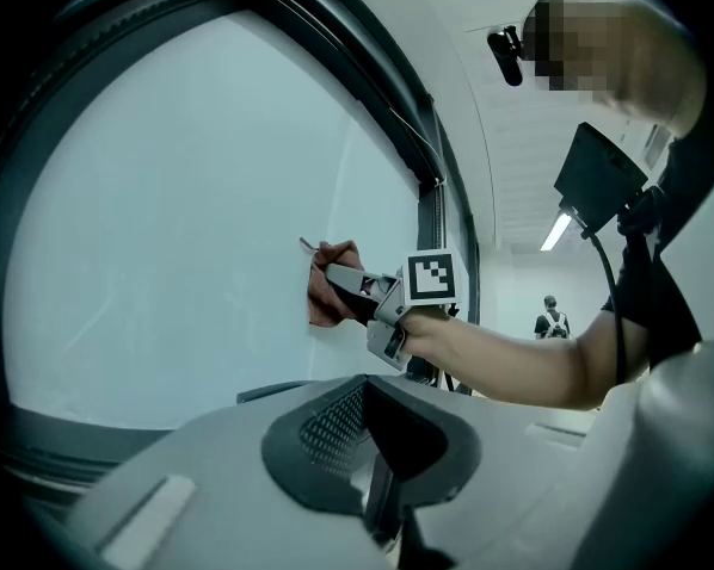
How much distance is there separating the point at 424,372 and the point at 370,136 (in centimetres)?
73.5

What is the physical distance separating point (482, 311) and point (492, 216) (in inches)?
59.22

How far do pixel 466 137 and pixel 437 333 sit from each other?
5.928ft

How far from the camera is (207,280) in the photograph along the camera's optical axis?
0.579ft

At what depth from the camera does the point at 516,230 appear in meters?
2.279

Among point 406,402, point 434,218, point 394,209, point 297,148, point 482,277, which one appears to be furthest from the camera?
point 482,277

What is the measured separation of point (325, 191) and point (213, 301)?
257mm

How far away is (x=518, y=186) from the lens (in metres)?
1.493

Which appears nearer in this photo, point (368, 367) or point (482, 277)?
point (368, 367)

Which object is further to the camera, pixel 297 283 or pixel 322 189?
pixel 322 189

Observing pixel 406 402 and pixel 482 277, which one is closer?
pixel 406 402

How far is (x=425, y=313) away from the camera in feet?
0.690

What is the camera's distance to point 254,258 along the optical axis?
0.221m

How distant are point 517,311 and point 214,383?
377.2cm

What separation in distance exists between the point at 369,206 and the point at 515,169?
211.4cm

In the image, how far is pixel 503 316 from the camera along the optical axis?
8.254ft

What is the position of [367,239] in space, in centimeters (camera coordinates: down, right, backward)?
(-10.5, 2.3, -40.4)

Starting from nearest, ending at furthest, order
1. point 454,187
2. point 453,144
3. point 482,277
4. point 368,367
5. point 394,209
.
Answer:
1. point 368,367
2. point 394,209
3. point 453,144
4. point 454,187
5. point 482,277

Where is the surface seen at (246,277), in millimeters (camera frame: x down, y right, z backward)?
(-10, -141, -212)

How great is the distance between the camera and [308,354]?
0.279m

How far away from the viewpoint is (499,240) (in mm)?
2575

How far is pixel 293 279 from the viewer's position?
26.5 centimetres

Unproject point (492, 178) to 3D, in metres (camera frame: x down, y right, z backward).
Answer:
(-1.162, 1.432, -1.478)
